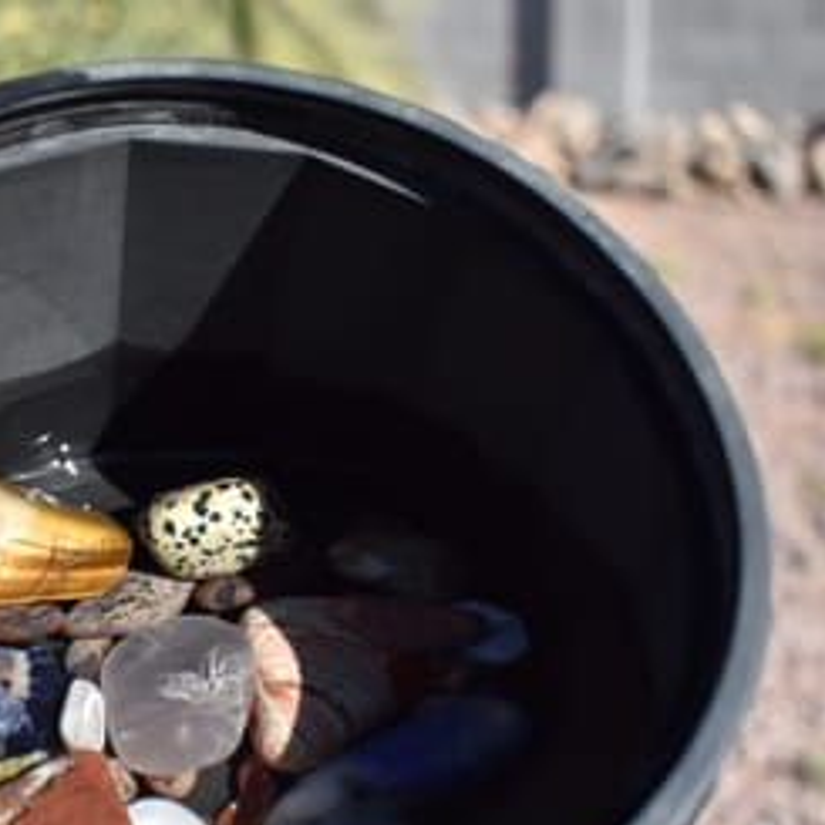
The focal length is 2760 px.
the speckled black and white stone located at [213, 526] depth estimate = 35cm
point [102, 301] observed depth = 36cm
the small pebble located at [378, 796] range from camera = 33cm
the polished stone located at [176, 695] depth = 34cm
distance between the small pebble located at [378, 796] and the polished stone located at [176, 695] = 3cm
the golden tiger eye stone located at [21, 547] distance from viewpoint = 34cm
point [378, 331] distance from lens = 35cm
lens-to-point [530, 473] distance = 34cm
